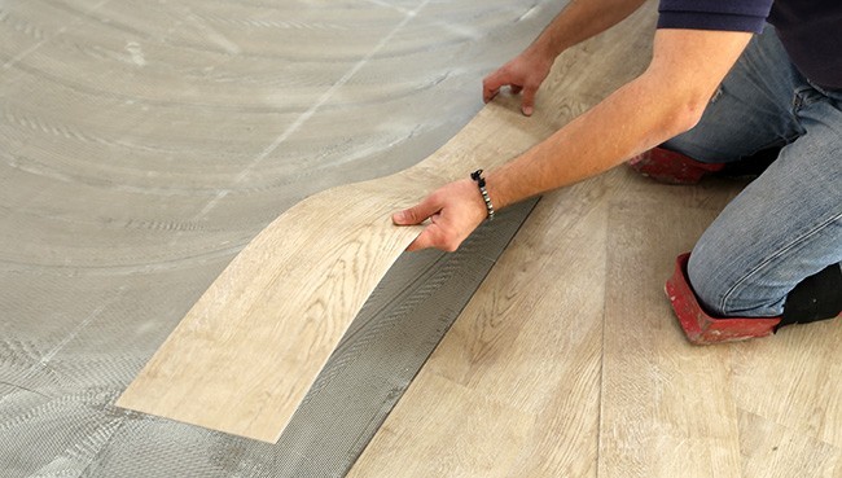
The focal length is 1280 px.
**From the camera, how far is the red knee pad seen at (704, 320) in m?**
The depth is 1.72 m.

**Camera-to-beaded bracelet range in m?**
Around 1.64 m.

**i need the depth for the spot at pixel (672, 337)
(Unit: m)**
Estimated at 1.75 m.

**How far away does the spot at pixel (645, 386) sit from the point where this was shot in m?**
1.68 m from the camera.

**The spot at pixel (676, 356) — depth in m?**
About 1.72 m.

